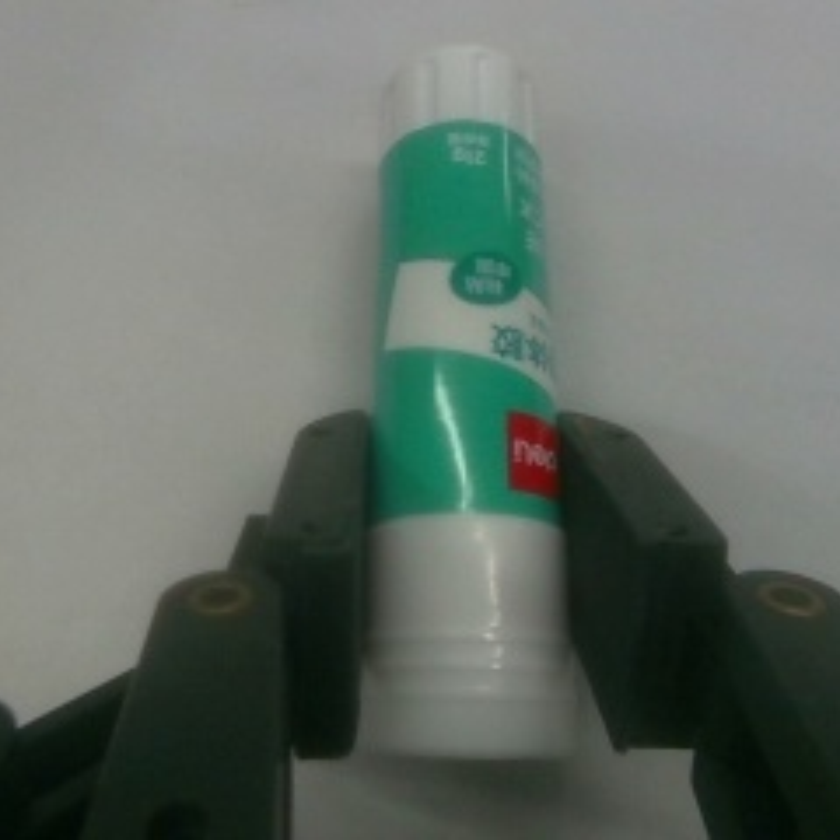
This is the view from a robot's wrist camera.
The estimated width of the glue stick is 1.9 centimeters.
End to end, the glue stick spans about 8.2 centimeters.
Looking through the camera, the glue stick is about 7.4 centimeters away.
